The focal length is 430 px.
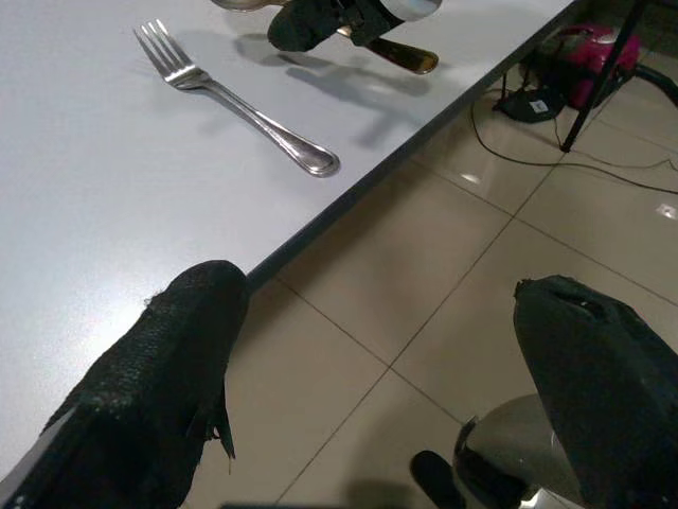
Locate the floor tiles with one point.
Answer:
(498, 276)

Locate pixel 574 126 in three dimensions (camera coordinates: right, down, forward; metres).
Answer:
(0.623, -0.342, 1.150)

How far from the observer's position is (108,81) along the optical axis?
11.18 inches

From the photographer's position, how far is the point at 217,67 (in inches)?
11.30

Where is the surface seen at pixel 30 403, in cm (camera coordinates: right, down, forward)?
(-12.4, 5.9, 17.3)

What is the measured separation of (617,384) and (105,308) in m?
0.197

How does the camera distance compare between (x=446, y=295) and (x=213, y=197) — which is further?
(x=446, y=295)

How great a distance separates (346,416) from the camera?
837 millimetres

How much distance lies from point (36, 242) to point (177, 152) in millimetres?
85

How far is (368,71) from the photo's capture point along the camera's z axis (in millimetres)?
285

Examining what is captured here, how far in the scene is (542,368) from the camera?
91 mm

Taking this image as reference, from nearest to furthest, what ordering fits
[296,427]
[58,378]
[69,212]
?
[58,378], [69,212], [296,427]

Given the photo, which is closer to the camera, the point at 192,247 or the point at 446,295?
the point at 192,247

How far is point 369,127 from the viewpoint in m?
0.257

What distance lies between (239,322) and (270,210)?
134 mm

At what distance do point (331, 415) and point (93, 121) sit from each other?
0.706m

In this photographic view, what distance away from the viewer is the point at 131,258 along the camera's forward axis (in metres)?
0.211

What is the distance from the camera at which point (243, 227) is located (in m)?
0.220
